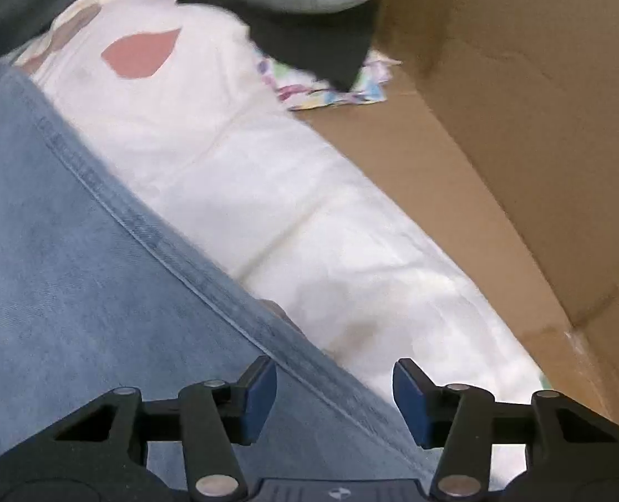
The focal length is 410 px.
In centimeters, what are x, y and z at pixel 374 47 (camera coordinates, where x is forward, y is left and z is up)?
(44.1, -7.3, 24.2)

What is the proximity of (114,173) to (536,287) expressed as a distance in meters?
0.302

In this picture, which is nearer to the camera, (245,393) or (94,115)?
(245,393)

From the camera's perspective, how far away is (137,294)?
0.201m

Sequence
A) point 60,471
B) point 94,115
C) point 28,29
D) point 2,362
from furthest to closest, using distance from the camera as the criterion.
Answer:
point 28,29, point 94,115, point 2,362, point 60,471

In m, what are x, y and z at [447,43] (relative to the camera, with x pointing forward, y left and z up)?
(0.338, -0.126, 0.199)

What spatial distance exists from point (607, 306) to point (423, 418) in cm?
18.9

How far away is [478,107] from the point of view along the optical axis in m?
0.314

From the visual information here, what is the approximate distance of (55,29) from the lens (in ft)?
1.166

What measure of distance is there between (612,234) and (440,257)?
11.2 cm

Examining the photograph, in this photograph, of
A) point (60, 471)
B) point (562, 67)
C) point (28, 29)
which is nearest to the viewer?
point (60, 471)

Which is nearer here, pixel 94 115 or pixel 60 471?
pixel 60 471

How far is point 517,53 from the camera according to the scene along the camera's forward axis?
25.3 cm

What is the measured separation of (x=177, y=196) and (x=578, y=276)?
0.264 meters

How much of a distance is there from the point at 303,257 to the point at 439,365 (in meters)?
0.095

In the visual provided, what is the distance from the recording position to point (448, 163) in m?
0.334

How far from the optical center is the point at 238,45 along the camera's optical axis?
0.325 m

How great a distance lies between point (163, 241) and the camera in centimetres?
22.4

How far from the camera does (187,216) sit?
0.240 meters

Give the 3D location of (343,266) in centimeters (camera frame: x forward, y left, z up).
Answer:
(23.1, -1.9, -0.9)

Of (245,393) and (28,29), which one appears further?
(28,29)

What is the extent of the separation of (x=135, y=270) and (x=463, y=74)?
30.9 cm

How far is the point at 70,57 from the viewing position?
0.295 meters
